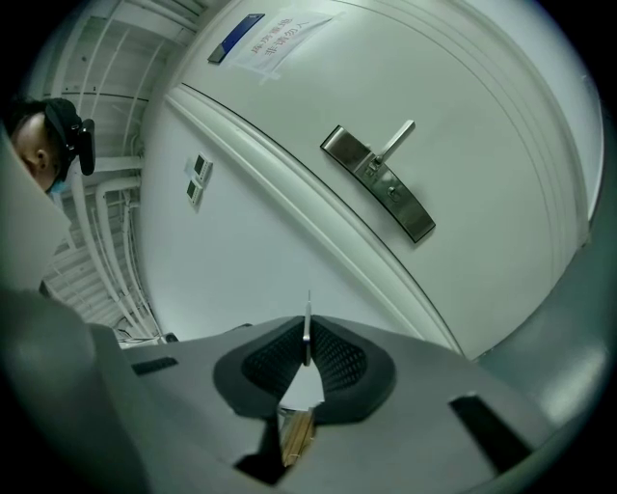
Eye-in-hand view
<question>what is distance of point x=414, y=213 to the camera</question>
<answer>11.5 inches</answer>
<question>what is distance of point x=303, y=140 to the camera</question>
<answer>12.5 inches</answer>
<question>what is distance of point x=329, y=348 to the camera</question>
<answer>3.0 inches</answer>
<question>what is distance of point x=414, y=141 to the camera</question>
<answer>9.7 inches</answer>
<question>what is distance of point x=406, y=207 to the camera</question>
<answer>11.5 inches</answer>
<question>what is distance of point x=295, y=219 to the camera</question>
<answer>15.3 inches</answer>
